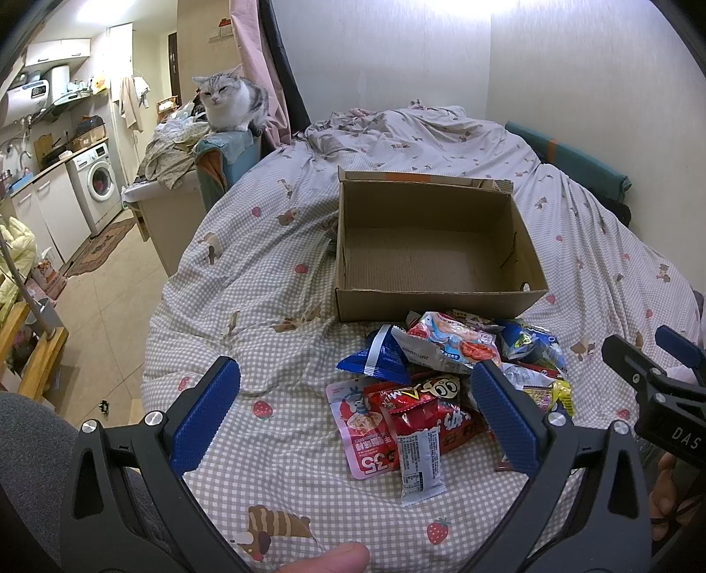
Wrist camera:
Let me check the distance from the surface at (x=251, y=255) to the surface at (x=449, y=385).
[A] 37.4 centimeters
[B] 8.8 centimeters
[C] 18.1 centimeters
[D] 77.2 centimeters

A

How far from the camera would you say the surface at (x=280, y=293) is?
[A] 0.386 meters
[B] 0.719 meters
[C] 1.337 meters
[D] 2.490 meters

A

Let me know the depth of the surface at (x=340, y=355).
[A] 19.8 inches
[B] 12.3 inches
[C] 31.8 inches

B

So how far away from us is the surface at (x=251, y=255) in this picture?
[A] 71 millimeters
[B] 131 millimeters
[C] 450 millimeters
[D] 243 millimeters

C

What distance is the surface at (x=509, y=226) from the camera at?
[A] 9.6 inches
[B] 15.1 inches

B

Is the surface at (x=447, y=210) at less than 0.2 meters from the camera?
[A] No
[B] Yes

A

